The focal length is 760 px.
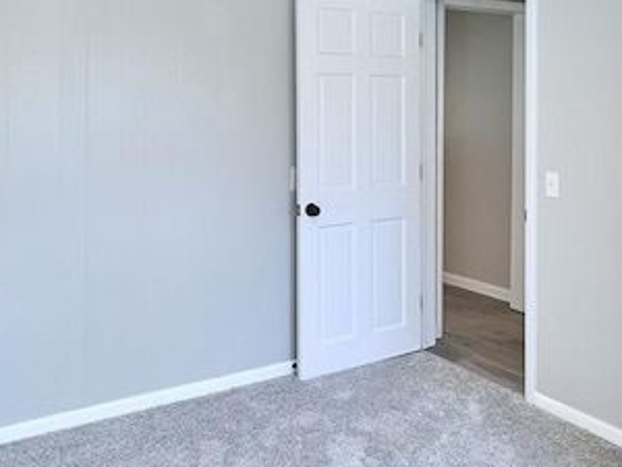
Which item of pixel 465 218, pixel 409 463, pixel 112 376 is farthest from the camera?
pixel 465 218

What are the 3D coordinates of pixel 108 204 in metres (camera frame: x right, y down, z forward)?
(-0.92, -0.14, 3.53)

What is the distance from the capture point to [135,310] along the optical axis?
12.0 feet

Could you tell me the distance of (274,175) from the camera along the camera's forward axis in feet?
13.2

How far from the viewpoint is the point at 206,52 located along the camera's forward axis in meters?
3.73

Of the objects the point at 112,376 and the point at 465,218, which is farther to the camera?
the point at 465,218

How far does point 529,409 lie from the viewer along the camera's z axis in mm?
3638

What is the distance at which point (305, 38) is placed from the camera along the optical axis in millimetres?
3899

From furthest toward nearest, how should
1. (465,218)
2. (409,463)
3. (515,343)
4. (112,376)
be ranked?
(465,218) > (515,343) > (112,376) > (409,463)

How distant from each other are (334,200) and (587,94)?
1.42 metres

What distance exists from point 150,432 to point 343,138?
5.79ft

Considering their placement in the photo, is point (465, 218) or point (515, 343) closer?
point (515, 343)

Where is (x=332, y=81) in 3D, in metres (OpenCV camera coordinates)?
(0.12, -0.80, 4.01)

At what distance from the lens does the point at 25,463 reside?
10.4 ft

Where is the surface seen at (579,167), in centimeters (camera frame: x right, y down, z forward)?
(121, -30, 337)

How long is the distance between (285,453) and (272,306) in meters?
1.05

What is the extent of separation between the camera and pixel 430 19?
4376 mm

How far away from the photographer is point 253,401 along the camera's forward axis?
3783 millimetres

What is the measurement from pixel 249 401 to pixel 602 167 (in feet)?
6.54

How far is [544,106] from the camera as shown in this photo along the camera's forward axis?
3523 millimetres

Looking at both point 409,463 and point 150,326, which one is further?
point 150,326

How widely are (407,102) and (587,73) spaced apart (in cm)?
122

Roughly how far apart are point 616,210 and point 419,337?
165 centimetres
